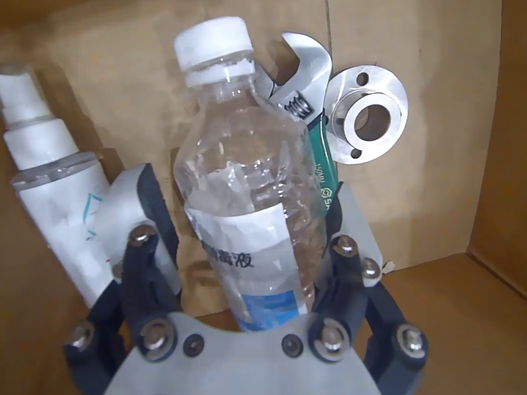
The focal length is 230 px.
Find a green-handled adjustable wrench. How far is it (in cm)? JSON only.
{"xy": [300, 96], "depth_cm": 12.8}
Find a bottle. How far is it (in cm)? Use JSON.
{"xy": [244, 163], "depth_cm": 9.1}
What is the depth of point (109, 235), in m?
0.089
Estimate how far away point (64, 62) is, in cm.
11.9
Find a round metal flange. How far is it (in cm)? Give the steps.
Location: (365, 103)
Opposite edges: (362, 65), (371, 160)
Span in pixels = √((371 − 362)² + (160 − 65)²) = 95 px
True span ≈ 5.6 cm
Depth = focal length × true span / span in pixels = 230 × 5.6 / 95 = 13.6 cm
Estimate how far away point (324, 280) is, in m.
0.082
